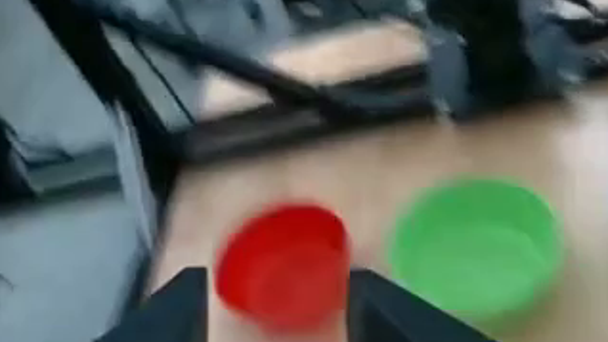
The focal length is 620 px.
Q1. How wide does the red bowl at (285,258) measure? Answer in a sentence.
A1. To fit around the red bowl at (285,258), the fingers should spread 11.2 centimetres.

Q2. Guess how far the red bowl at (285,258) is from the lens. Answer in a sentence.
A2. In camera coordinates, the red bowl at (285,258) has a depth of 56.1 centimetres.

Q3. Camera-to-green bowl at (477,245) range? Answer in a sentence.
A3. The range from the camera to the green bowl at (477,245) is 47.7 centimetres.

